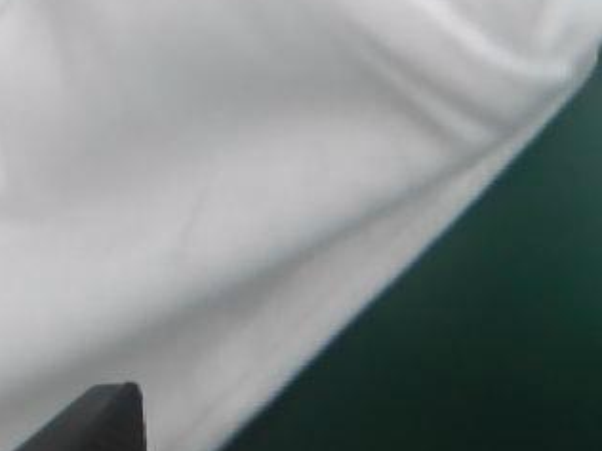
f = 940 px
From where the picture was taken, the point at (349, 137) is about 129 mm away.
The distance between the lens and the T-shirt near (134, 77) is 135 mm.
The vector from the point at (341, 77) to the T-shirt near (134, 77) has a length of 31 mm.
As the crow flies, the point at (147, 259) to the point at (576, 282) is 65 mm.
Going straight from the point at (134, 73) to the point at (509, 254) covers 62 mm.
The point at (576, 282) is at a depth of 142 mm.
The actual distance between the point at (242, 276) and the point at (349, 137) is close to 28 mm.
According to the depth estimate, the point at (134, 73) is 135 mm from the camera.
